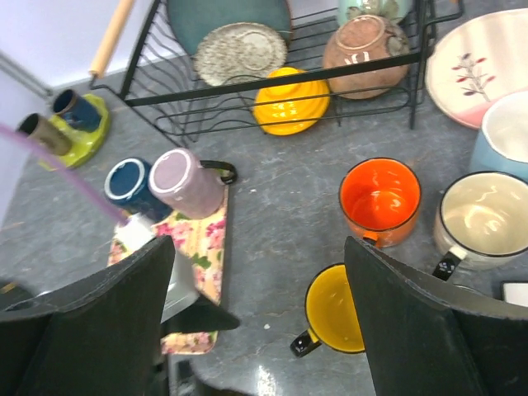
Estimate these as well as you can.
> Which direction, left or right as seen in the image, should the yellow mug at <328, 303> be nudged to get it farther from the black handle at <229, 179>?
Right.
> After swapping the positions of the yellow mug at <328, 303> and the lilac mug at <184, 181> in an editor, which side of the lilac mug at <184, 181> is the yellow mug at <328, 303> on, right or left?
Left.
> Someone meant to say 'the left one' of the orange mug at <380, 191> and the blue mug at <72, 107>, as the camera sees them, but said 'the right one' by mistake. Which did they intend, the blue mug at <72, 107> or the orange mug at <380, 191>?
The blue mug.
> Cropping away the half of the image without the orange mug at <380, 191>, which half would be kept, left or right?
Right.
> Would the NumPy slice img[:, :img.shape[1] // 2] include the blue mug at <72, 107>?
Yes.
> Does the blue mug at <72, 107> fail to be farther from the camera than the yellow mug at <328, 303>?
No.
